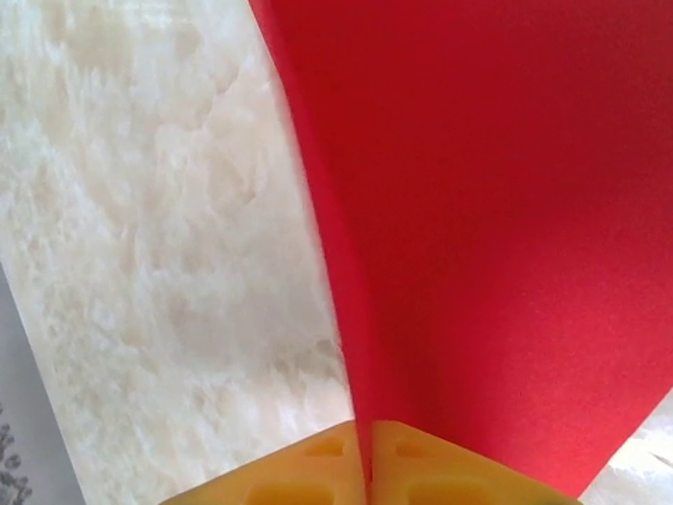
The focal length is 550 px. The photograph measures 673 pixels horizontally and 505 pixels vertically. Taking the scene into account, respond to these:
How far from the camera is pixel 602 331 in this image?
0.13 meters

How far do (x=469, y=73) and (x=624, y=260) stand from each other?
0.06 m

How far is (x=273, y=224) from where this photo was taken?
8.80 inches

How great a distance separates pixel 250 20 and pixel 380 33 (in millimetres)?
71

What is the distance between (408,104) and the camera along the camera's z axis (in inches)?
5.88

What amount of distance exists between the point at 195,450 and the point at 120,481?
7.09 inches

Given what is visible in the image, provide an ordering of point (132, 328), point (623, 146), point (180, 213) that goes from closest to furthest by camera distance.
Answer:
point (623, 146) → point (180, 213) → point (132, 328)

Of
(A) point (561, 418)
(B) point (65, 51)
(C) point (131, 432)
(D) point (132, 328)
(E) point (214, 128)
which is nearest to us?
(A) point (561, 418)

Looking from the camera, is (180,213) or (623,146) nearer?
(623,146)

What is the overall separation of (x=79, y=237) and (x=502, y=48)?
345 mm

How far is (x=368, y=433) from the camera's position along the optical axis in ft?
0.28

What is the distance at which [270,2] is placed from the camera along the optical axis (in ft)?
0.58

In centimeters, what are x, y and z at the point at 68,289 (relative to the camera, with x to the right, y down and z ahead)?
(-20.9, 2.8, 44.2)

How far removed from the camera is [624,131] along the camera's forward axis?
11.6 centimetres

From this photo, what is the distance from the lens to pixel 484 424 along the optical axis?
0.15m

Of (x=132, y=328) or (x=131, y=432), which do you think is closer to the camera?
(x=132, y=328)

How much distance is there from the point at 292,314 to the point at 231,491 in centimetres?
16.1

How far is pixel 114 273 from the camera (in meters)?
0.36

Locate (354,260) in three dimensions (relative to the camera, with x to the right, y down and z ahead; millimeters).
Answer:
(6, 3, 174)

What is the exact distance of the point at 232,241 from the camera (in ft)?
0.82

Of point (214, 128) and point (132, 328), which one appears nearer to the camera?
point (214, 128)

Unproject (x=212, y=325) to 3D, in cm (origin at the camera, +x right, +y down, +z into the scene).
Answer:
(-6.2, 3.7, 28.4)

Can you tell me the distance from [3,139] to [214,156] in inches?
12.65
